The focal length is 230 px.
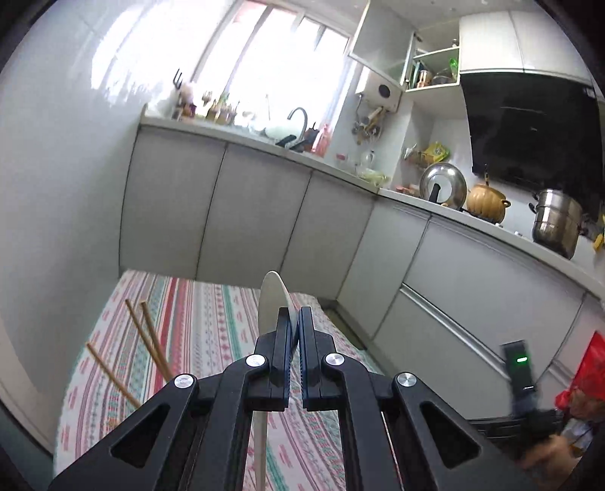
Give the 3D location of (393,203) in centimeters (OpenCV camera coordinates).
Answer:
(49.1, -26.0, 107.5)

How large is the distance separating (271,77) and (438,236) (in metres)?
1.547

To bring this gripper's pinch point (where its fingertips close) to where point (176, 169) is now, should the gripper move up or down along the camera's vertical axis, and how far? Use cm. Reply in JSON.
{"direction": "up", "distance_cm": 38.9}

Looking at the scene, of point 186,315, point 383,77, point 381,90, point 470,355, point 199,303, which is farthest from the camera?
point 381,90

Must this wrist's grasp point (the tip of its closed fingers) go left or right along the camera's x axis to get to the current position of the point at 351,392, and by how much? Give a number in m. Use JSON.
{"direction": "right", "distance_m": 0.018}

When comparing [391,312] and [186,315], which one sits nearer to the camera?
[186,315]

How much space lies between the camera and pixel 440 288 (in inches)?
30.23

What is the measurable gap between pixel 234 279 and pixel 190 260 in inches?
9.27

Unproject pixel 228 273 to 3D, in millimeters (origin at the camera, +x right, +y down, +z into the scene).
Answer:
(-321, 86, 1084)

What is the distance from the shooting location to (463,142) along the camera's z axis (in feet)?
3.798

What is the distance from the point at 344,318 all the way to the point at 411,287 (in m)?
0.508

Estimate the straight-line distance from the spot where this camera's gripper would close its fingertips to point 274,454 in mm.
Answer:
273

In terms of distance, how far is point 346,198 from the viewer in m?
1.143

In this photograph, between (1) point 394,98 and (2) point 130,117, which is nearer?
(2) point 130,117

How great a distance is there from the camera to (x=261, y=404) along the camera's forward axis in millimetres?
67

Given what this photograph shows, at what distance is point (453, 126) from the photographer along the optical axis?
1219 millimetres

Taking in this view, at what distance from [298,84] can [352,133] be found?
573 mm

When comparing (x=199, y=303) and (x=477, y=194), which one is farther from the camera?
(x=477, y=194)

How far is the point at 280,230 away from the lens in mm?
1089

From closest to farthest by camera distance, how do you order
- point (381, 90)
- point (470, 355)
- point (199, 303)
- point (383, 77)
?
point (199, 303) → point (470, 355) → point (383, 77) → point (381, 90)

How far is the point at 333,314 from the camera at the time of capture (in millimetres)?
1354

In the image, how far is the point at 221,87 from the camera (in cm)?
126.1

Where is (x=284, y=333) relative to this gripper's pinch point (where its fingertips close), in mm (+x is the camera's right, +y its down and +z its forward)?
(-5, 0, -31)

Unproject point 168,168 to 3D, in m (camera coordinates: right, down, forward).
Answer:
(-0.527, -0.358, 0.809)

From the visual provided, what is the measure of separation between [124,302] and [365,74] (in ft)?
6.332

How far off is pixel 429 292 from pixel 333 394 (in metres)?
0.918

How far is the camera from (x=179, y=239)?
3.084ft
